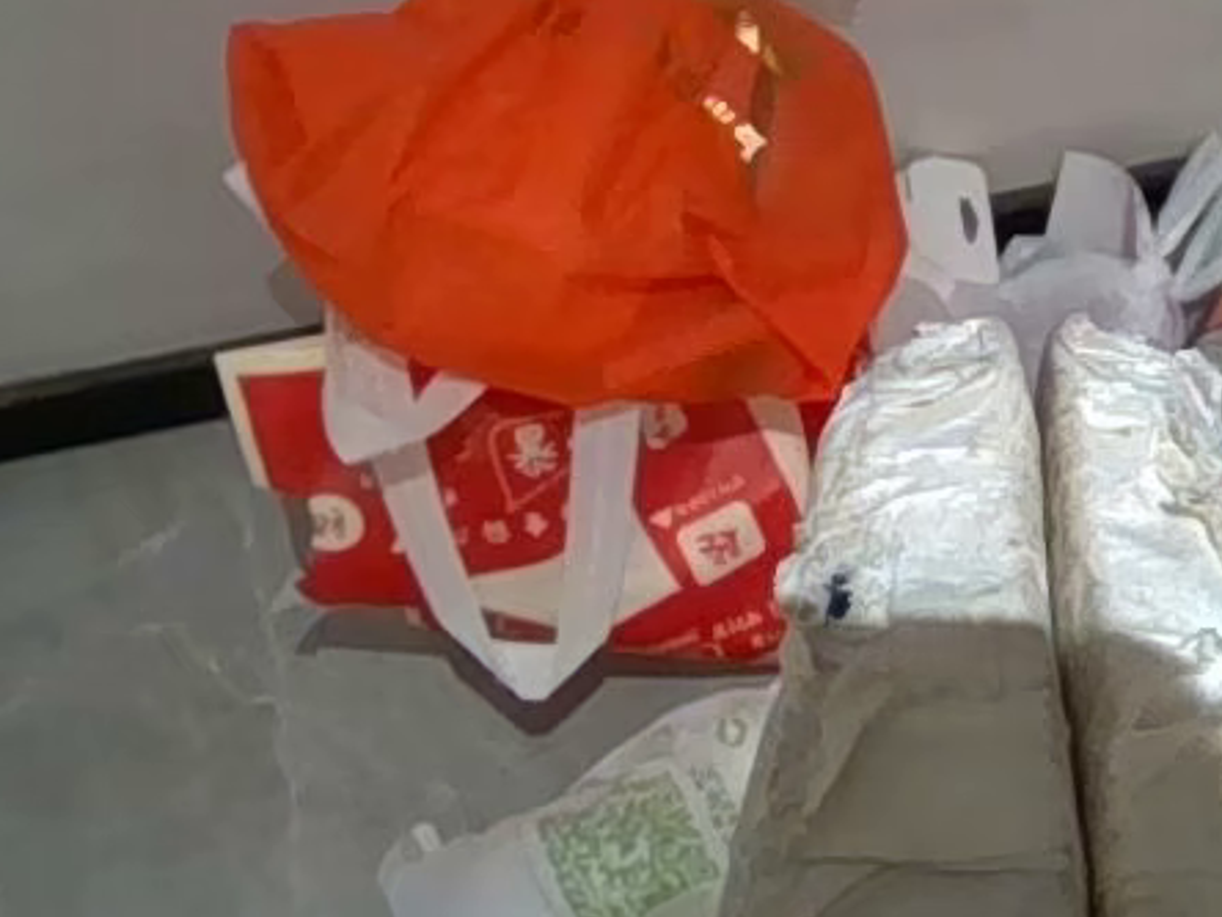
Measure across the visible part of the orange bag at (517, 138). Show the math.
Physical size ≈ 23.3 cm
Opposite edges: (240, 149), (881, 124)
Size in the image = √((881 - 240)² + (149 - 124)²) = 641 px
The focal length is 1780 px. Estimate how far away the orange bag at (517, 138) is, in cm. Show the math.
Distance = focal length × physical size / size in the image = 1780 × 23.3 / 641 = 64.7 cm
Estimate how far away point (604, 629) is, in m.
0.69
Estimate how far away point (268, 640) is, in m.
0.84
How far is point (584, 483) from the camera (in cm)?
66.3
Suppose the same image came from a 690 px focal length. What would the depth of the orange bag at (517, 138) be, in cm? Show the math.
Distance = focal length × physical size / size in the image = 690 × 23.3 / 641 = 25.1 cm
